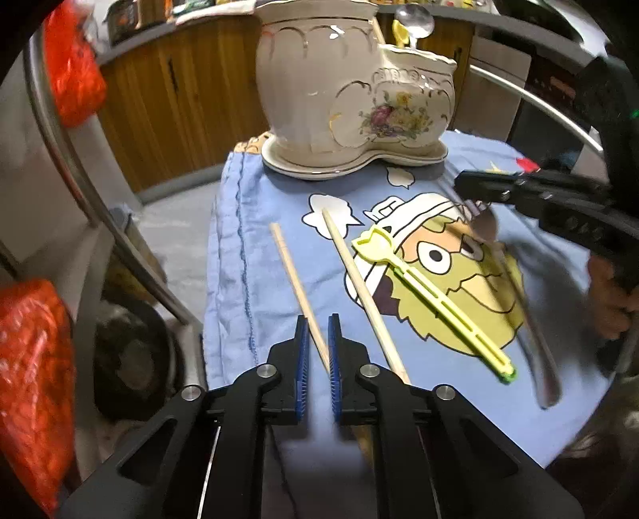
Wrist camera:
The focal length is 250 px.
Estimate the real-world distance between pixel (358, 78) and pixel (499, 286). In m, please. 0.171
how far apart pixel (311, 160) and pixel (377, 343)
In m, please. 0.139
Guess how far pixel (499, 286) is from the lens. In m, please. 0.142
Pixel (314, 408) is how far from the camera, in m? 0.102
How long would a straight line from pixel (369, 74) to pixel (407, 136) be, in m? 0.071
